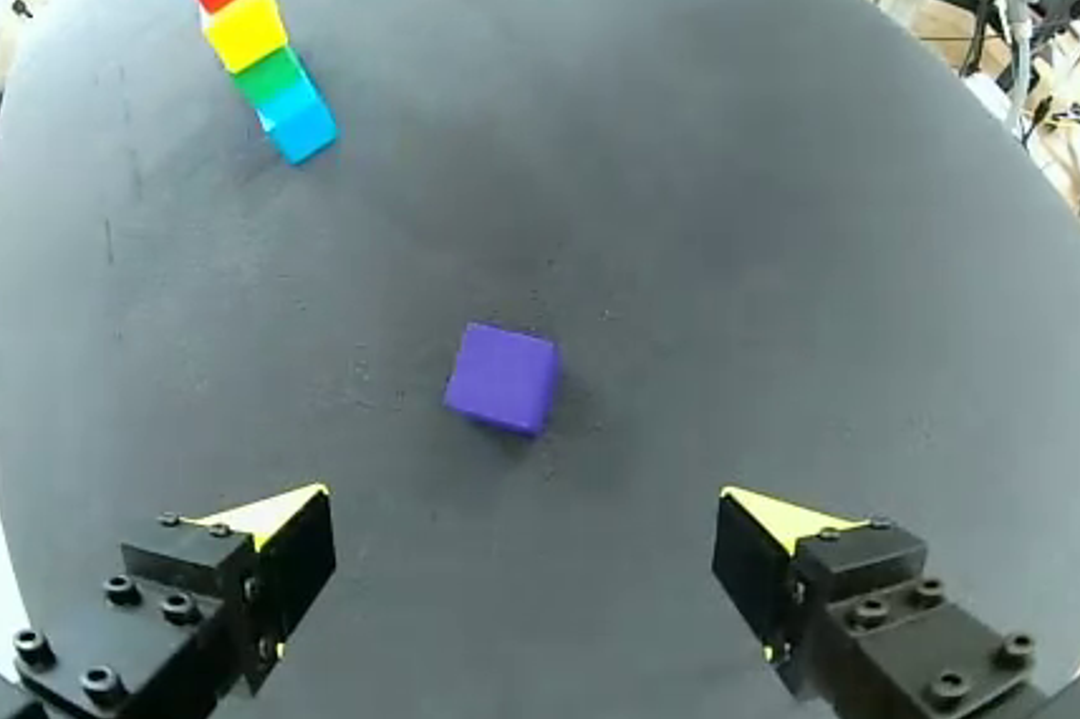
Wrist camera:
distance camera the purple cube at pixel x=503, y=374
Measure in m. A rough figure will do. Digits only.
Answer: 0.17
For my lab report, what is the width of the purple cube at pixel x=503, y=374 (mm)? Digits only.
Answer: 34
